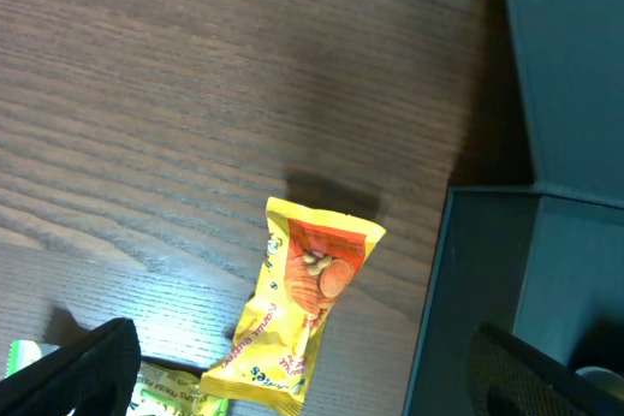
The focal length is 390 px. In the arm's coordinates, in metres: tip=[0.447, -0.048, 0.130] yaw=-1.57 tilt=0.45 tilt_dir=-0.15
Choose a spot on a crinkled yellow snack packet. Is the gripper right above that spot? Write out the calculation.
Crinkled yellow snack packet: pixel (322, 243)
Where the gripper would land: (282, 268)
Gap right in the image: about 0.020 m
Gap up in the image: about 0.013 m
Image right, in the arm's axes = (cos(yaw), sin(yaw)) = (cos(-1.57), sin(-1.57)) = (0.001, -1.000)
Image up, in the arm's axes = (-sin(yaw), cos(yaw)) = (1.000, 0.001)
Move = gap right * image right + gap up * image up = 0.020 * (0.001, -1.000) + 0.013 * (1.000, 0.001) = (0.013, -0.020) m
Goal = tip + move = (0.447, -0.048) + (0.013, -0.020) = (0.460, -0.068) m
Length of the move = sqrt(0.013^2 + (-0.020)^2) = 0.024 m
Lined up (within 0.02 m)? 0.024 >= 0.02, so no
